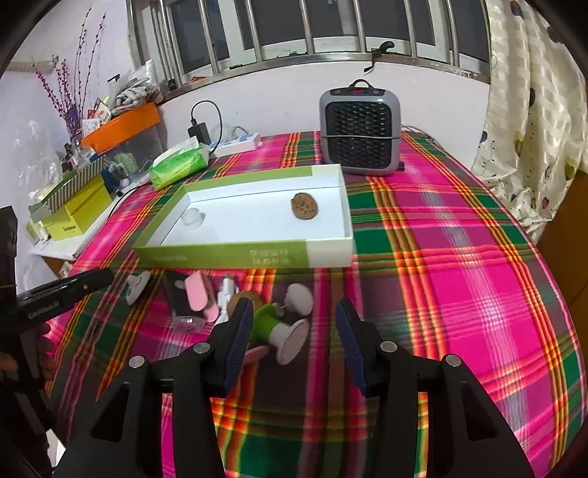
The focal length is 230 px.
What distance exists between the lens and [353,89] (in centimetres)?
24.7

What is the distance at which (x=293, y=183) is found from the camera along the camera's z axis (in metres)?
0.303

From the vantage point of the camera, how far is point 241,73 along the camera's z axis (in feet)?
1.580

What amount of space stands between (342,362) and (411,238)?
14.6cm

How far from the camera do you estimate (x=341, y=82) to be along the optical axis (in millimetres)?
464

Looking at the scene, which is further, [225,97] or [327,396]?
[225,97]

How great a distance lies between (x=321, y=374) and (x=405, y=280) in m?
0.106

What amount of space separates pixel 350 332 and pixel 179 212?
0.308 metres

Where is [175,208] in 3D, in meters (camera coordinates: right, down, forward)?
(-0.173, -0.057, 0.300)

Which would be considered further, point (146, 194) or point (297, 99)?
point (297, 99)

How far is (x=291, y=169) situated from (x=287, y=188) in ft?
0.098

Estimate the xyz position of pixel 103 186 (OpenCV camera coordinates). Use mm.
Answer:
(-512, -164, 437)

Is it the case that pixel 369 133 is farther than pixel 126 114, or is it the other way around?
pixel 126 114

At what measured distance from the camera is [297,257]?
195 mm

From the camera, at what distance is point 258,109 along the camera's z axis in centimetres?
54.9

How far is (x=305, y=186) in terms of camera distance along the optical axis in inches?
11.95

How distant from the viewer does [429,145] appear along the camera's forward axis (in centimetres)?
42.0

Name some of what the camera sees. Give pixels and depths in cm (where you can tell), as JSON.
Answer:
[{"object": "green spool", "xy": [270, 324], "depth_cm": 14.5}, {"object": "clear little cup", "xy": [191, 217]}, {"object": "curtain", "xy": [532, 92]}, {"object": "grey heater", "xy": [358, 132], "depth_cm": 27.4}, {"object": "walnut", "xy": [304, 206], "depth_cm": 24.4}]
